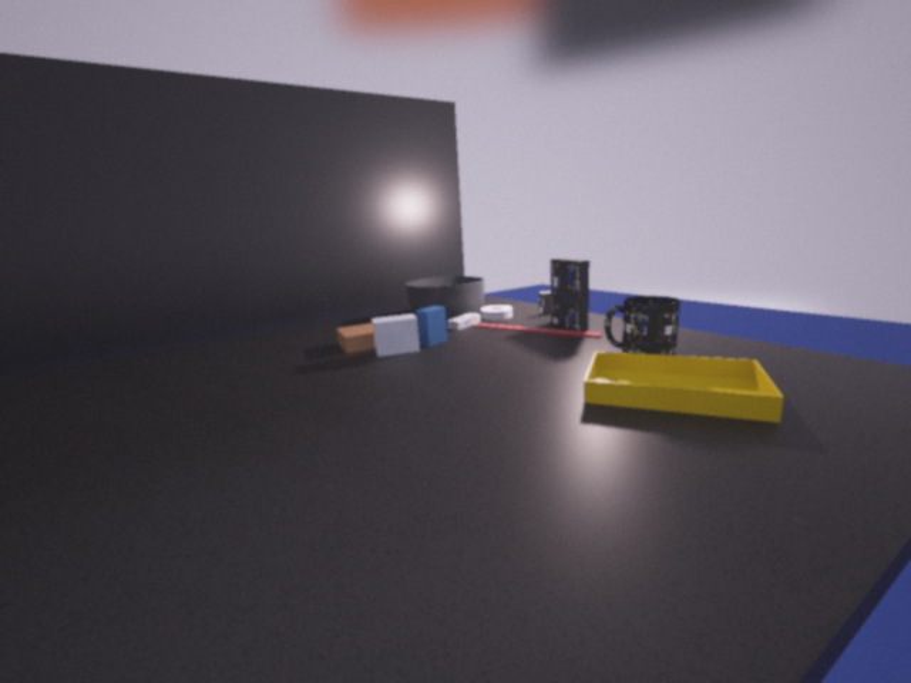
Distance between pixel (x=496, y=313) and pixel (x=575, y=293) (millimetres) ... 205
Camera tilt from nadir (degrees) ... 75
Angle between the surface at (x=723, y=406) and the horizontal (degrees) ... 90
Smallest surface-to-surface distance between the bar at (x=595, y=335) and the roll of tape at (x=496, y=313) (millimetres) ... 59
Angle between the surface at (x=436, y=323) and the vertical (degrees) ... 0
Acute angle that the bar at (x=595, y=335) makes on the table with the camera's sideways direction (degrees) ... 34
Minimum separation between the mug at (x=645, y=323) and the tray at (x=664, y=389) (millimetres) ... 9
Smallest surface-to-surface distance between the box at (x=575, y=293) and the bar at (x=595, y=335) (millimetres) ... 19
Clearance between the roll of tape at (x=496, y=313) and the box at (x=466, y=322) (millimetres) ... 28
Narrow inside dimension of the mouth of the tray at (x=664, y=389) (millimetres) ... 115
